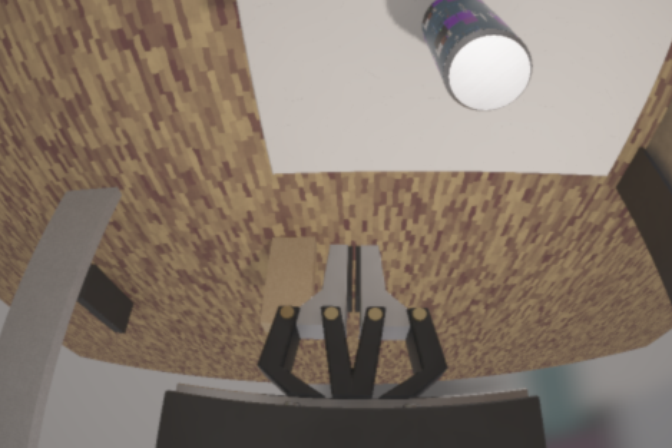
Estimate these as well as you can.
Query: By how much, and which way, is the can seen at (476, 52) off to the side of the gripper? Spell it out.
Result: Right nine centimetres.
Query: Camera view: point (558, 119) left or right of the gripper?
Result: Right.
Query: how far forward along the gripper's axis is the can seen at (476, 52) relative to the finger tips
Spell it out.
Result: Sixteen centimetres.
